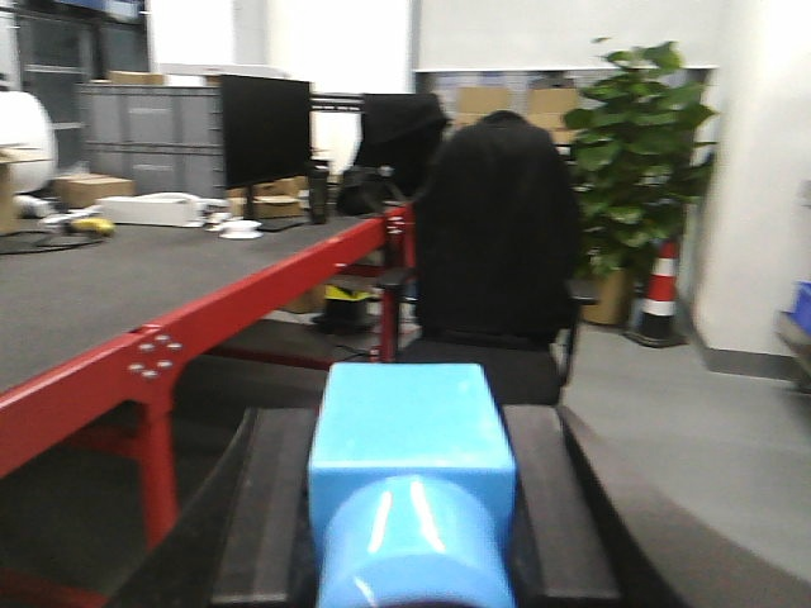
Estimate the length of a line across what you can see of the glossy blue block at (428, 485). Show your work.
True size ≈ 2.9 cm
Opposite edges: (309, 485), (513, 485)
Apparent size = 513 - 309 = 204 px
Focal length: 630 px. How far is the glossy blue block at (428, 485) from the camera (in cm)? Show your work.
Depth = focal length * true size / apparent size = 630 * 2.9 / 204 = 9.0 cm
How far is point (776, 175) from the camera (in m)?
3.251
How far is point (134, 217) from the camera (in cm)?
181.6
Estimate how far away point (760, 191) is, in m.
3.297
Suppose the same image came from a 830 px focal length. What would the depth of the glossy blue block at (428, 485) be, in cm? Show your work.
Depth = focal length * true size / apparent size = 830 * 2.9 / 204 = 11.8 cm
